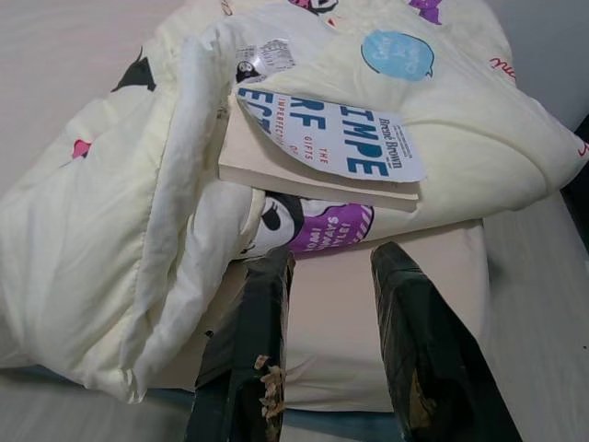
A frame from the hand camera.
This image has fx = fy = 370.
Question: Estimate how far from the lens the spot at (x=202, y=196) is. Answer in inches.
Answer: 12.7 in

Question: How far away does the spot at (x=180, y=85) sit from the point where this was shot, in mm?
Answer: 355 mm

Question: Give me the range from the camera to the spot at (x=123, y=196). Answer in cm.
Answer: 30.2 cm

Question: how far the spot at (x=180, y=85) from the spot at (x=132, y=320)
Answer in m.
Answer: 0.218 m

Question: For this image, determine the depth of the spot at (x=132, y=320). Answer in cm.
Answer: 29.8 cm

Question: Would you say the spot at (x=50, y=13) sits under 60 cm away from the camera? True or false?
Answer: false

